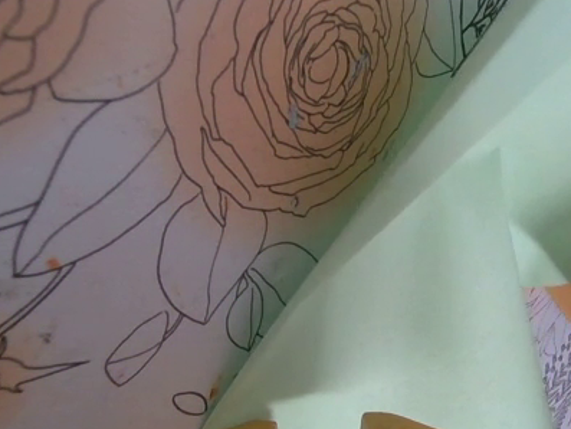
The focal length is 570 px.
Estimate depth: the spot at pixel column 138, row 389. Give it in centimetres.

That's 7.0 cm.

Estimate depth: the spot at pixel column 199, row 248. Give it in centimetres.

That's 6.7 cm.

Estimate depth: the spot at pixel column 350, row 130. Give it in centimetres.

That's 7.7 cm.

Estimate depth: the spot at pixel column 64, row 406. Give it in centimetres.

That's 6.3 cm.

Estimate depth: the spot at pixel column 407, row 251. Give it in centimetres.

That's 9.2 cm.

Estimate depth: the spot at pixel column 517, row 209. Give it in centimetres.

That's 11.5 cm.

